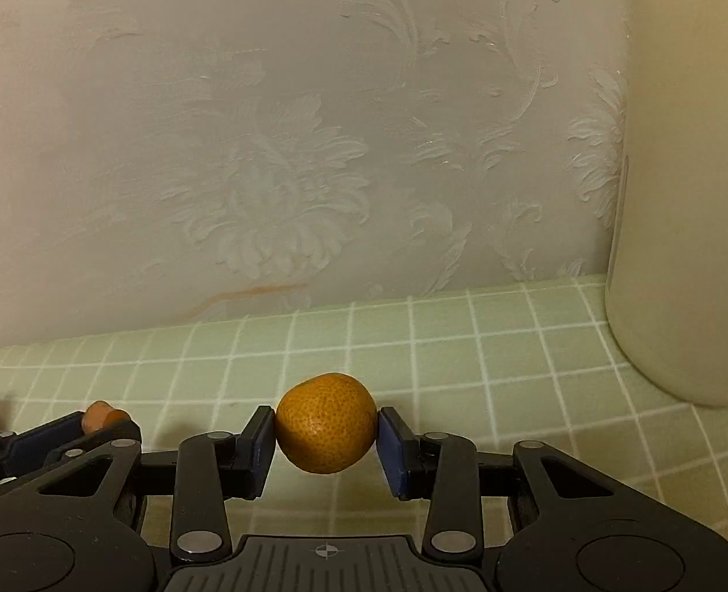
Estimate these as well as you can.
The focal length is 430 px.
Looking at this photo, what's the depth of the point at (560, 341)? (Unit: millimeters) approx. 228 millimeters
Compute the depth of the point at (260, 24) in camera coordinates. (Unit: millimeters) approx. 196 millimeters
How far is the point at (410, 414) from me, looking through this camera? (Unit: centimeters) approx. 21.1 centimeters
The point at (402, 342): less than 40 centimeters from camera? yes
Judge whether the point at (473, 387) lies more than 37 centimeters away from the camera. no
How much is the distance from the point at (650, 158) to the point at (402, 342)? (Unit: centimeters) approx. 16.7 centimeters
